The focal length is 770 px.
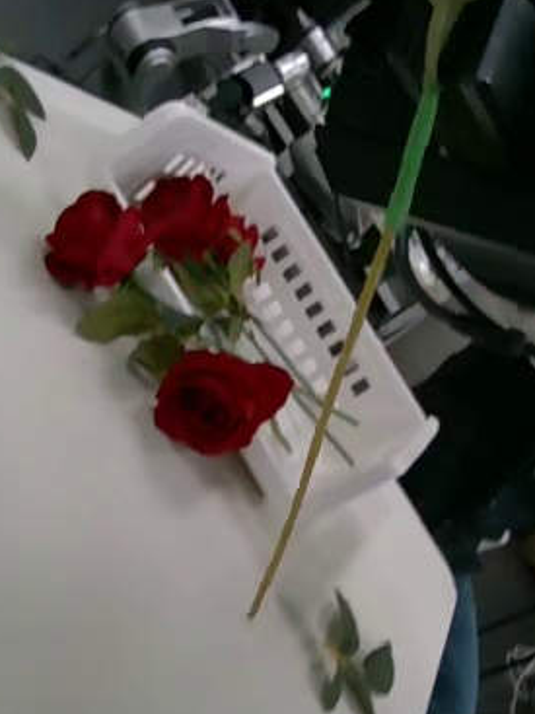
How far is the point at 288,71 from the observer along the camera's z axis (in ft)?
6.950

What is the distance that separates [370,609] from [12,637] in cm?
44.9

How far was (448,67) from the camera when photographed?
192 mm

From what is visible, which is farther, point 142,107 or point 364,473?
point 142,107

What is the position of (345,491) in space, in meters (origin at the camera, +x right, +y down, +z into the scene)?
(0.063, 0.109, 0.618)

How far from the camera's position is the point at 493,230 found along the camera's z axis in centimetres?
21.7

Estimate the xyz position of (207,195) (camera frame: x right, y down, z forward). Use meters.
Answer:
(-0.056, -0.148, 0.709)

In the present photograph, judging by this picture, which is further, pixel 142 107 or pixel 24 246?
pixel 142 107

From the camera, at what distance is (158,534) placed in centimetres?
49.5

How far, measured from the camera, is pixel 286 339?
86.7 centimetres

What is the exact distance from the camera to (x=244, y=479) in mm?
643

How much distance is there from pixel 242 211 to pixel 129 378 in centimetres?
36.1

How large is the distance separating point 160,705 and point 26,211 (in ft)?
1.237

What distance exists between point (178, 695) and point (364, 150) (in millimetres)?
326

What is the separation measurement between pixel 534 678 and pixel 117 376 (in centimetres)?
399.2

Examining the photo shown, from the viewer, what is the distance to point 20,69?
0.727 meters

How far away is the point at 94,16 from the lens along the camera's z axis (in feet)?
13.159

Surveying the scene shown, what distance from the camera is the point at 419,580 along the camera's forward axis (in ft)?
2.913

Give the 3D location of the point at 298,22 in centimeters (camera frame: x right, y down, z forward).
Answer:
(8.3, -91.9, 214.2)

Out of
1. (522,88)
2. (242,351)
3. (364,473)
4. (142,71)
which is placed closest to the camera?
(522,88)

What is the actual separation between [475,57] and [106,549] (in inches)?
13.52

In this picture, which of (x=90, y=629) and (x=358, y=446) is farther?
(x=358, y=446)

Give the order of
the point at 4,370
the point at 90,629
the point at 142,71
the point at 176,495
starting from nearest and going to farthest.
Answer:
the point at 90,629
the point at 4,370
the point at 176,495
the point at 142,71
